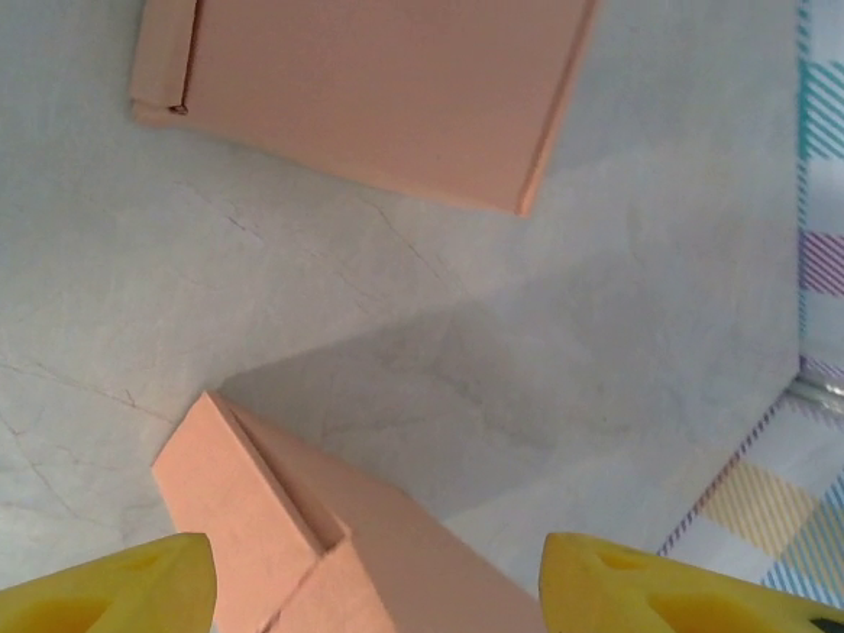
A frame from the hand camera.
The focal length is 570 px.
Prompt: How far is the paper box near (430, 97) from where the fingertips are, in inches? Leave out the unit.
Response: 6.2

